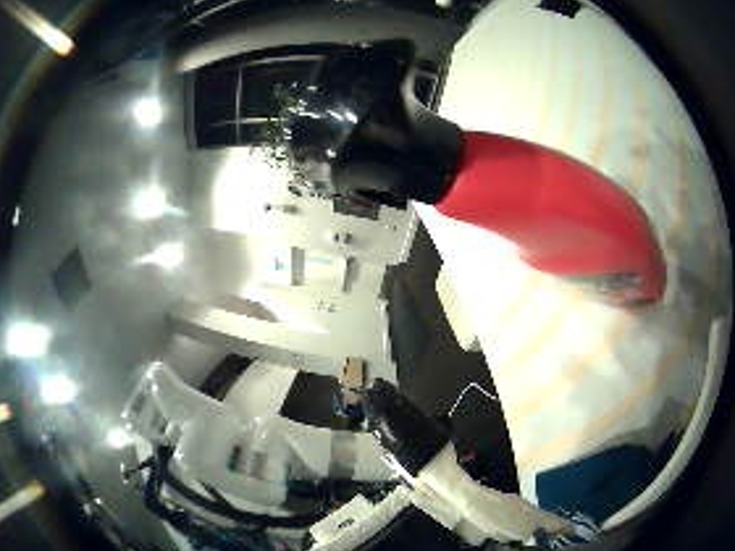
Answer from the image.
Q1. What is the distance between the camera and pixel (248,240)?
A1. 3.02 m

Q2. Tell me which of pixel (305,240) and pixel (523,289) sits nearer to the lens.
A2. Pixel (523,289)

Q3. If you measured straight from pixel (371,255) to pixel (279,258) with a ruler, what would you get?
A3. 1.53 m

